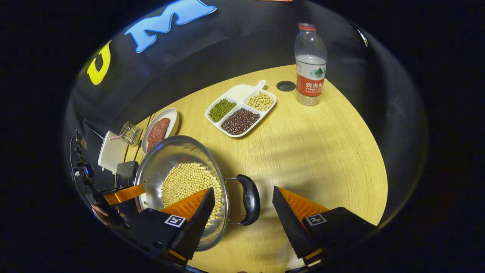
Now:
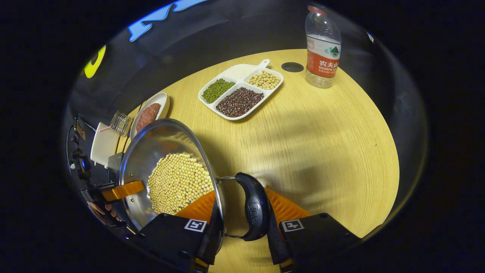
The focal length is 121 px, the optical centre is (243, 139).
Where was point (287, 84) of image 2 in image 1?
[280, 104]
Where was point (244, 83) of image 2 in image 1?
[244, 104]
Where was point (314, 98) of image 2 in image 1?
[302, 116]
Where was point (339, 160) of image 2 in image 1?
[321, 167]
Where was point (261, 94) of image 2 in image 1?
[257, 115]
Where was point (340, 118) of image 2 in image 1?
[323, 132]
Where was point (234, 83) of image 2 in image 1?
[235, 104]
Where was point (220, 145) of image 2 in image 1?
[225, 157]
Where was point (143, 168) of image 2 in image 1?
[159, 175]
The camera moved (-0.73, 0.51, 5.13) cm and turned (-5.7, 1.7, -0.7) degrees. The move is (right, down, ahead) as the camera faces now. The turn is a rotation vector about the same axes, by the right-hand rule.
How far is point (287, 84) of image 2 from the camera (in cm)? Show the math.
Match in image 1: (280, 104)
Lens distortion: too large to triangulate
Depth by eye ≈ 21.1 cm
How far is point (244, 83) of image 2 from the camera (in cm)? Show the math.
Match in image 1: (244, 104)
Lens distortion: too large to triangulate
Depth by eye ≈ 22.1 cm
